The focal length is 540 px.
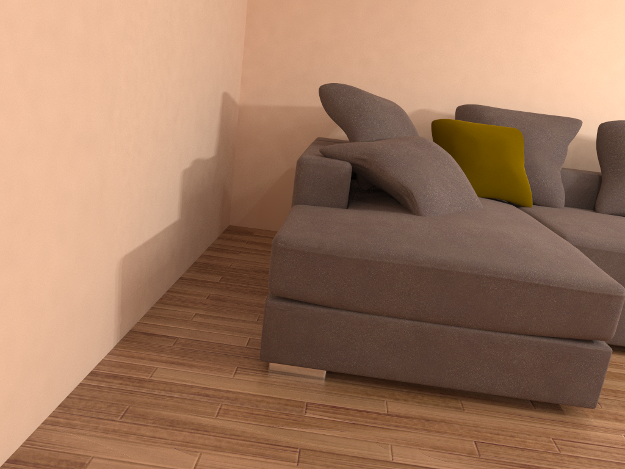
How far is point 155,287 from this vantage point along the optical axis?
2.55m

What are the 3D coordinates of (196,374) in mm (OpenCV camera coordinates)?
(-431, 519, 2005)

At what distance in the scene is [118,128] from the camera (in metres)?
1.90

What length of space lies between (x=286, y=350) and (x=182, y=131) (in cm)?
124

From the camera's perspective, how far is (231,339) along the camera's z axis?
2305 millimetres

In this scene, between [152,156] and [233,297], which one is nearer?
[152,156]

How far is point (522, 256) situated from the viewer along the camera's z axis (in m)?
1.99

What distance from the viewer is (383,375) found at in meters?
2.02

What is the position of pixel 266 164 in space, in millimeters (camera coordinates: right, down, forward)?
(-338, -512, 3969)

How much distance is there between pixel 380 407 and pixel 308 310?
16.9 inches

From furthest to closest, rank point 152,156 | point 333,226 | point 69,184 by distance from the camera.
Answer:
point 152,156
point 333,226
point 69,184

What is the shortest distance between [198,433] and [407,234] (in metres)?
1.03

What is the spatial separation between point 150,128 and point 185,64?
1.65ft

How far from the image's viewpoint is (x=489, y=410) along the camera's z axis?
200cm

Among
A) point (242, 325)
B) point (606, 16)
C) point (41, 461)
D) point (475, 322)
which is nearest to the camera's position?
point (41, 461)

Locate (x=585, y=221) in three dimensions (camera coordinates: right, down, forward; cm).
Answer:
(141, -6, 279)

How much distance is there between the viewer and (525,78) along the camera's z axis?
12.1 ft

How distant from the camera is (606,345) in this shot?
1.96 m

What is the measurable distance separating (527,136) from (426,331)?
1.86 metres

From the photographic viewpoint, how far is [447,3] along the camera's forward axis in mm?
3607

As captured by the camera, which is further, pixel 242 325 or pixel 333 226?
pixel 242 325

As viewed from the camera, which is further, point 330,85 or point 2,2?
point 330,85

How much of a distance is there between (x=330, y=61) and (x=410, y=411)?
102 inches
